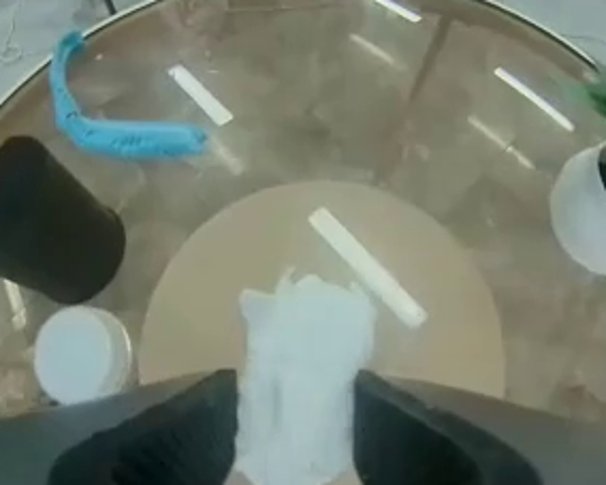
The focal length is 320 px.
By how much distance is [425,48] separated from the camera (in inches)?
10.71

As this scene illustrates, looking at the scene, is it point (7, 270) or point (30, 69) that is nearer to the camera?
point (7, 270)

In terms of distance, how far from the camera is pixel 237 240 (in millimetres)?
406

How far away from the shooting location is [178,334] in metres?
0.364

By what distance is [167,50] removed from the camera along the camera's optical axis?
0.233m

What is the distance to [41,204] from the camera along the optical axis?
374 mm

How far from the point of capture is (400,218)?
1.359 ft

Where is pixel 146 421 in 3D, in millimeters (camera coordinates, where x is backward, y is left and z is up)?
(-63, 34, -40)

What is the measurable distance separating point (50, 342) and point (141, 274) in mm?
525

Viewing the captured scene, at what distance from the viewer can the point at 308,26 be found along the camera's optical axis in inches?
10.24

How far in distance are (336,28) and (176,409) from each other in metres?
0.316

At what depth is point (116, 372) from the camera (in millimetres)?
107

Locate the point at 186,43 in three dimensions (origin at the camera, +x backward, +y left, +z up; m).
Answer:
(-0.238, 0.101, 0.172)

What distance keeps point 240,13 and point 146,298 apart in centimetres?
51.0

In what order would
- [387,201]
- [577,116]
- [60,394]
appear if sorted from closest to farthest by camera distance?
[60,394]
[577,116]
[387,201]

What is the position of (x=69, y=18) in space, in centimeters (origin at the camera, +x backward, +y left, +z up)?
(-92.0, 93.4, 88.0)

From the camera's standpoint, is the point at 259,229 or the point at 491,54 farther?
the point at 259,229

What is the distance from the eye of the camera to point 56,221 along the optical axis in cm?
40.8

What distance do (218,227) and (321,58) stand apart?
0.242 meters

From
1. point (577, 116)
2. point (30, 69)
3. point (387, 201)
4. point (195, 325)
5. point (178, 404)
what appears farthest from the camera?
point (30, 69)

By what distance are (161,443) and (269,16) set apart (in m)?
0.309

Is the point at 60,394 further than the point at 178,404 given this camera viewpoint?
Yes

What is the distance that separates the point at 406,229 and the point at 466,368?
187 millimetres
